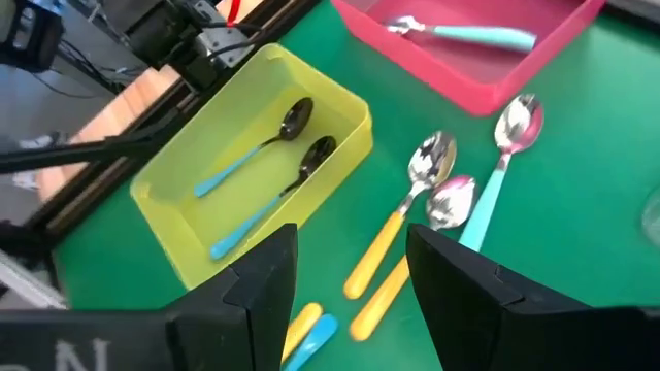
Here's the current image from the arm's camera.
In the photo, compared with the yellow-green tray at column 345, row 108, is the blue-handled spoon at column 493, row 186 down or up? down
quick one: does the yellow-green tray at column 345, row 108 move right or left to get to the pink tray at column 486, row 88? right
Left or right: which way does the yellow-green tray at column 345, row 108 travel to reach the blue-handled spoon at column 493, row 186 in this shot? right
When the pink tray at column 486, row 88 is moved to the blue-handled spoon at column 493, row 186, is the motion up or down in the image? down
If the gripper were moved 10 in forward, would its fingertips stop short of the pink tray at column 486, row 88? No
